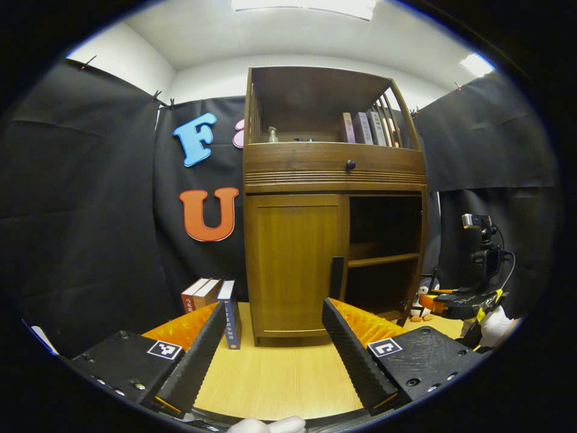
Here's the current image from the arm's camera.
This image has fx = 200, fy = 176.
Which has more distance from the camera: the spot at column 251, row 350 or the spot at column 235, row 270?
the spot at column 235, row 270

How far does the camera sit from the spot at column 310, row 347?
52.8 cm

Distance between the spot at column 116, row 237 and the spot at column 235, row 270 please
64.0 cm

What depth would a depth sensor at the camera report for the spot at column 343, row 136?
74.3 cm

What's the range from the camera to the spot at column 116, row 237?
59.2 cm

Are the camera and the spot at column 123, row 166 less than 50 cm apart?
no

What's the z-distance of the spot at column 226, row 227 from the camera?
94.8 cm

